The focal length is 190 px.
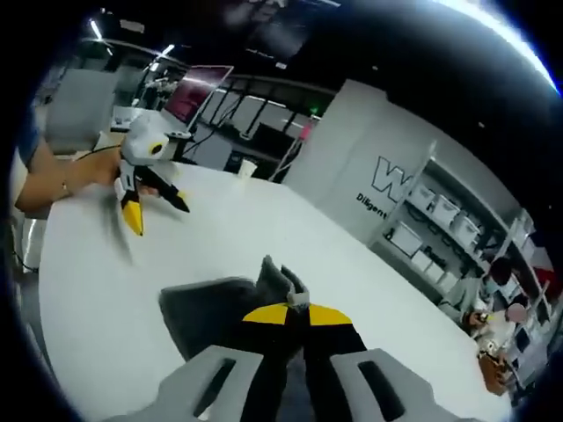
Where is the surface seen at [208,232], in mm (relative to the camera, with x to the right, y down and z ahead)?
(-175, 29, 365)

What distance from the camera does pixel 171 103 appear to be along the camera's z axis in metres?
0.51

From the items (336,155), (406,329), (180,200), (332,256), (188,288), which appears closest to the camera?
(188,288)

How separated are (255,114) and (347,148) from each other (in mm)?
2524

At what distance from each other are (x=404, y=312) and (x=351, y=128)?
256.9 centimetres

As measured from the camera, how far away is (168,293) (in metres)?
0.19

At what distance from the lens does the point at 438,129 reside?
6.173 feet

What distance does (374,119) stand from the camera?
7.358ft

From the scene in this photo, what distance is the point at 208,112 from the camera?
4.47 m

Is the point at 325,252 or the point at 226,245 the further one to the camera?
the point at 325,252

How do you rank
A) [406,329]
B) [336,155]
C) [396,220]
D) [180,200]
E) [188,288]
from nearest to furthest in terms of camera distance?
[188,288] < [180,200] < [406,329] < [396,220] < [336,155]

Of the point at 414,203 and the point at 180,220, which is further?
the point at 414,203

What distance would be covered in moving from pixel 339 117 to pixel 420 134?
127.2cm

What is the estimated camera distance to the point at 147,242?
23.8 centimetres

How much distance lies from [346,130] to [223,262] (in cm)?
270.8

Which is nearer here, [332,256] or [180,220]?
[180,220]

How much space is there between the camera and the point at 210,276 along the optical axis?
0.27 m

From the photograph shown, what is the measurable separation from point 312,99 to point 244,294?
386.1 cm

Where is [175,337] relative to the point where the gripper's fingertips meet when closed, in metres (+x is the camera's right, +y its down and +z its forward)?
(-0.144, 0.080, 0.022)

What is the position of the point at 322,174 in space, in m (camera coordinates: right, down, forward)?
(0.462, -0.657, 2.682)

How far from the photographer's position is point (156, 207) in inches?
12.62

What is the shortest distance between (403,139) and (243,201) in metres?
2.62

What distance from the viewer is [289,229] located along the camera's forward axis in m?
0.62

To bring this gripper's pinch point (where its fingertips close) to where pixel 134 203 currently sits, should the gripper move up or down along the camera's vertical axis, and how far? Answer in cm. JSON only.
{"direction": "up", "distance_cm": 7.5}

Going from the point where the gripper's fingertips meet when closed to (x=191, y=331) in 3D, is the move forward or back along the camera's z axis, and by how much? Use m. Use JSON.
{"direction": "forward", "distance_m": 0.038}

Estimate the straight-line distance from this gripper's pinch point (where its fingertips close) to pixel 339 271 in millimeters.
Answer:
455

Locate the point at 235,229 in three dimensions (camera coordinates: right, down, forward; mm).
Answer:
(-135, 27, 435)
